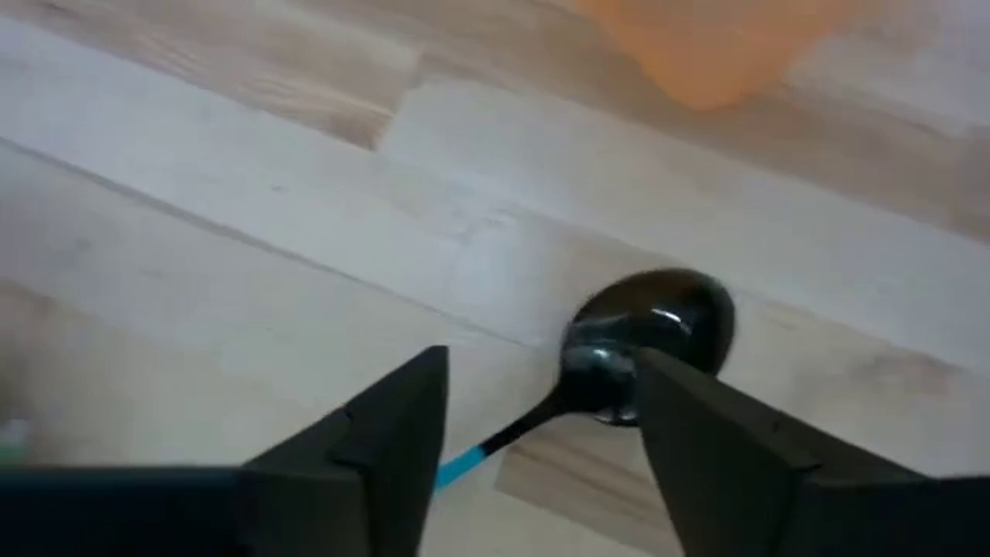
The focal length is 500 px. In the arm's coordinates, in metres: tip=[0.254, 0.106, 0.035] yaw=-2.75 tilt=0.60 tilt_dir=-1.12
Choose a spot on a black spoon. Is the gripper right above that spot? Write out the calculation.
Black spoon: pixel (658, 316)
Spot straight below the gripper: (534, 380)
Offset right in the picture: about 0.037 m
Offset up in the picture: about 0.019 m
Picture right, in the arm's axes = (cos(yaw), sin(yaw)) = (cos(-2.75), sin(-2.75)) = (-0.924, -0.382)
Picture up, in the arm's axes = (-sin(yaw), cos(yaw)) = (0.382, -0.924)
Move = offset right * picture right + offset up * picture up = 0.037 * (-0.924, -0.382) + 0.019 * (0.382, -0.924) = (-0.027, -0.032) m
Goal = tip + move = (0.254, 0.106) + (-0.027, -0.032) = (0.227, 0.074) m
Length of the move = sqrt((-0.027)^2 + (-0.032)^2) = 0.042 m
Lined up (within 0.02 m)? 0.042 >= 0.02, so no
